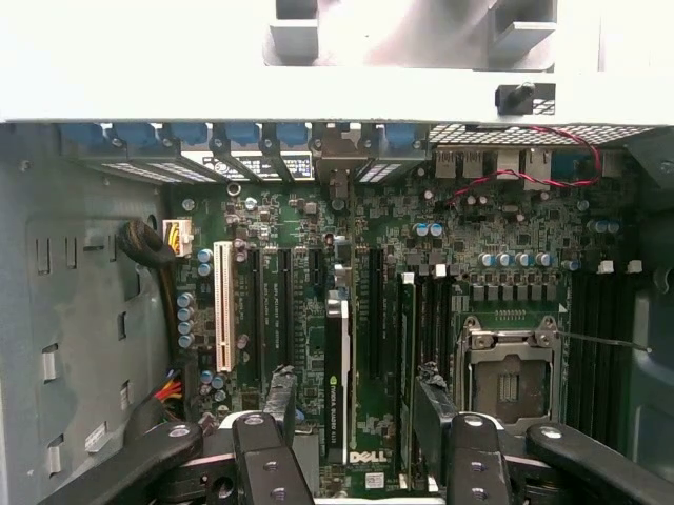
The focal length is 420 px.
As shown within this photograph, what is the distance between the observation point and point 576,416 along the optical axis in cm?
29.6

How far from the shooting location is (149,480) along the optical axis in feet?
0.264

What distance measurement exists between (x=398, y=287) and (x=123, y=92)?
7.98 inches

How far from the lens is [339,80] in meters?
0.128

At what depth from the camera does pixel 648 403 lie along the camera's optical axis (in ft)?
0.934

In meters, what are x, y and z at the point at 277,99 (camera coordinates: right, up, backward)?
(-0.018, 0.049, -0.128)

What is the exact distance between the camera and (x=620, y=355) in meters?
0.295

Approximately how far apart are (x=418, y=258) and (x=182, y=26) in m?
0.226

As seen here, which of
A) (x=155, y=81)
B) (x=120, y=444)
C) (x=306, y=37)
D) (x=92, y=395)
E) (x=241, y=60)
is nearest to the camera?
(x=155, y=81)

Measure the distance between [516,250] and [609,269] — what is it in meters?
0.059

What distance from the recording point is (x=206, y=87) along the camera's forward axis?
12.7cm

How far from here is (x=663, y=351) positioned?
0.275 meters

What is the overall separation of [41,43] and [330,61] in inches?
7.73

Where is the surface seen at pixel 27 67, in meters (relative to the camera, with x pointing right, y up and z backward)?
(-0.095, 0.058, -0.126)

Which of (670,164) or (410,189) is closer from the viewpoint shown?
(670,164)

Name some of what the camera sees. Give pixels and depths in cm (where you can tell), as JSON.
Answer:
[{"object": "graphics card", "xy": [338, 369]}, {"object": "processor socket", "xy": [509, 378], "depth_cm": 29.2}, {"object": "motherboard", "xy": [284, 226], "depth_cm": 28.0}]

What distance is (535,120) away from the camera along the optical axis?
133 mm

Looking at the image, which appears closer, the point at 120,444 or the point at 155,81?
the point at 155,81
